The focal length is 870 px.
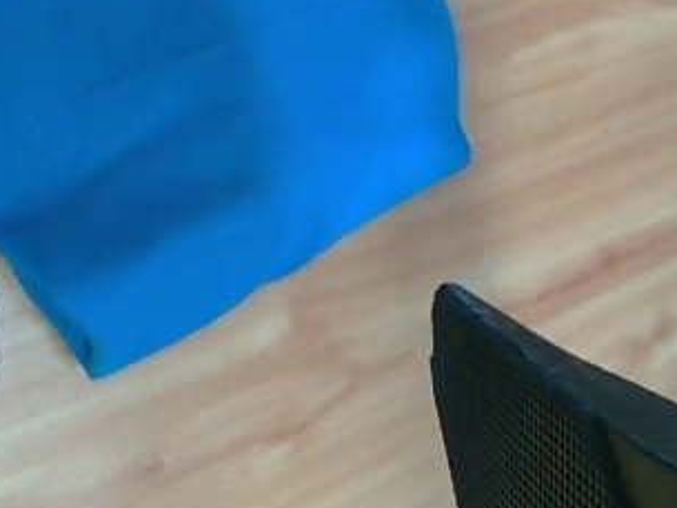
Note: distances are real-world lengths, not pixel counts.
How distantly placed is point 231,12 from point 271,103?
2.9cm

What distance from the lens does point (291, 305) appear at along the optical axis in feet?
1.10

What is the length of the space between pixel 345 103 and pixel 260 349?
10.6cm

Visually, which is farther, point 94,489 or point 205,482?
point 205,482

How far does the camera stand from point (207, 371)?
1.037 feet

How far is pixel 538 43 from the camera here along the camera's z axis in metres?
0.40

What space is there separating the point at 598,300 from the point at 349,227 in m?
0.22

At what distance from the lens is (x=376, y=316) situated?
0.36 m

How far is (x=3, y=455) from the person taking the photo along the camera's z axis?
0.887 feet

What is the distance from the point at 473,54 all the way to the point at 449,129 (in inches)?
2.95

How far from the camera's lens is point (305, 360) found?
1.131 feet

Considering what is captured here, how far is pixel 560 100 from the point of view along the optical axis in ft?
1.36

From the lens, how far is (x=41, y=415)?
27.7cm

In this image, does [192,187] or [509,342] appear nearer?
[509,342]

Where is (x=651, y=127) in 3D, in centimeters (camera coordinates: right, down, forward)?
(15.8, -6.6, 46.5)

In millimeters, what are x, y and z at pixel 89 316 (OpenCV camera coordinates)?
(-68, 17, 233)

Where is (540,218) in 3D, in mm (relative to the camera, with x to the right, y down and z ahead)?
(93, -17, 421)

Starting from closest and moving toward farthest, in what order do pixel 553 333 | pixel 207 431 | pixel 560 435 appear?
pixel 560 435 < pixel 207 431 < pixel 553 333

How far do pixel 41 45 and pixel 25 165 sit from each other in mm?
33

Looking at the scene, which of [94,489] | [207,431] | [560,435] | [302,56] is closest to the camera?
[560,435]

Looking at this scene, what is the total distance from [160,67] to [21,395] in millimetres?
116

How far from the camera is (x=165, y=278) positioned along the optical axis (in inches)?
9.41

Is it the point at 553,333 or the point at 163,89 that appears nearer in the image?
the point at 163,89
